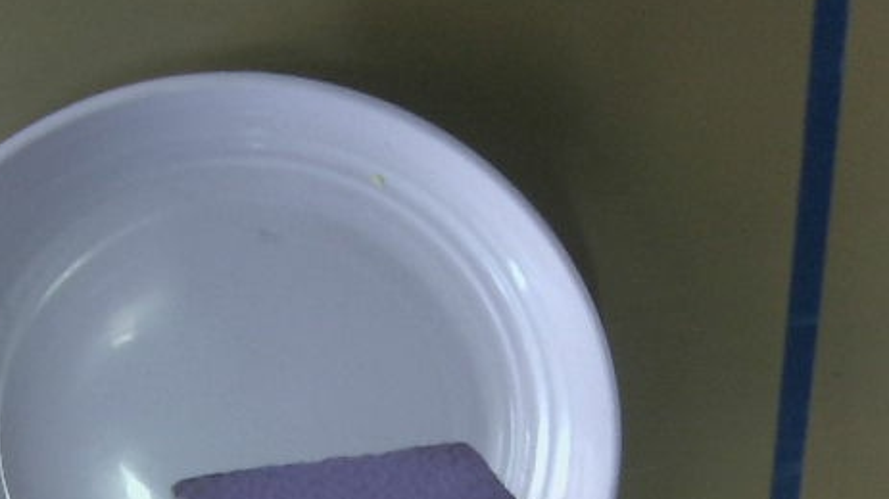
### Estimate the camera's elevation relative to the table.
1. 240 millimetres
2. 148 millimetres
1.

